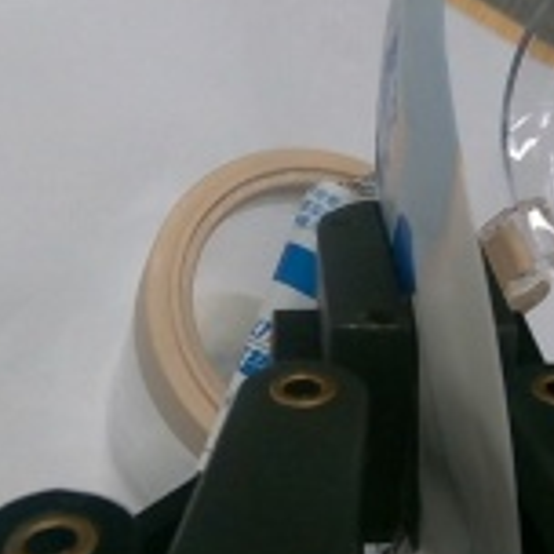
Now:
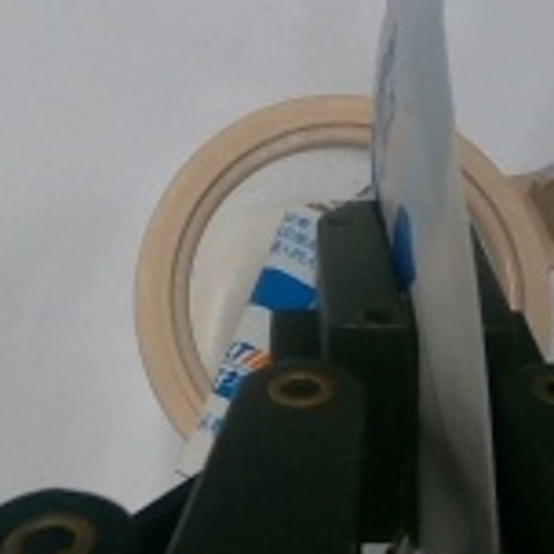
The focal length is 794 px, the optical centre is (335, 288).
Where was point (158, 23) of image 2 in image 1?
[139, 138]
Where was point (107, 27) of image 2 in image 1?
[94, 134]
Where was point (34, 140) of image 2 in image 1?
[14, 215]
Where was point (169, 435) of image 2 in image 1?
hidden
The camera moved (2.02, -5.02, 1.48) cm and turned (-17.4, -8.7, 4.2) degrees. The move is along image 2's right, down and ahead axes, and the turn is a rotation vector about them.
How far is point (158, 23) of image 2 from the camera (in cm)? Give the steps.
Same point in image 1: (139, 138)
Lens distortion: small
Corrected for the turn = (139, 138) rotated by (17.4, 8.7, -4.2) degrees = (229, -115)
Shift in y = -115 - 23 = -138 px
Pixels from centre = -115 - 288 = -403 px
Depth = (focal length × move down - pixels from centre × move ahead) / shift = (794 × (-5.02) - (-403) × 1.48) / (-138) = (-3985.88 - (-596.44)) / (-138) = -3389.44 / (-138) = 24.6 cm
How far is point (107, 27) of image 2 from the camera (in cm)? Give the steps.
Same point in image 1: (94, 134)
Lens distortion: small
Corrected for the turn = (94, 134) rotated by (17.4, 8.7, -4.2) degrees = (182, -114)
Shift in y = -114 - 27 = -141 px
Pixels from centre = -114 - 288 = -402 px
Depth = (focal length × move down - pixels from centre × move ahead) / shift = (794 × (-5.02) - (-402) × 1.48) / (-141) = (-3985.88 - (-594.96)) / (-141) = -3390.92 / (-141) = 24.0 cm
